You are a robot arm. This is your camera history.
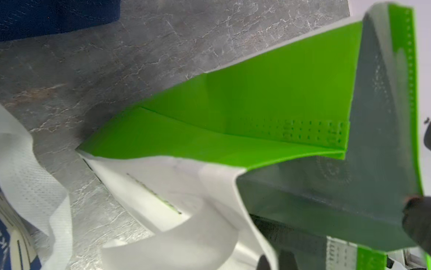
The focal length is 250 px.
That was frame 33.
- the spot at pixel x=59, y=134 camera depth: 29.6 cm.
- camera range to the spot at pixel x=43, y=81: 29.1 cm.
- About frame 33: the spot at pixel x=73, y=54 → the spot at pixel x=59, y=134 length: 8.0 cm.
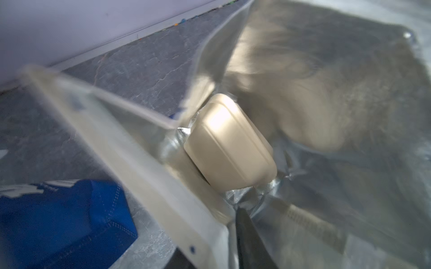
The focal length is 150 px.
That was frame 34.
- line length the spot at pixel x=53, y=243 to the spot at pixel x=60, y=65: 34.7 cm.
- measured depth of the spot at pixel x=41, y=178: 31.0 cm.
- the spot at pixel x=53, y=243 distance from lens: 19.1 cm.
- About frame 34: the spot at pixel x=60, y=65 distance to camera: 34.3 cm.
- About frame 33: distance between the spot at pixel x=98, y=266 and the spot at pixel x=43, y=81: 19.1 cm.
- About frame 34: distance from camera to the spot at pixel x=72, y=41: 33.7 cm.
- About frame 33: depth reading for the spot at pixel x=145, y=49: 32.4 cm.
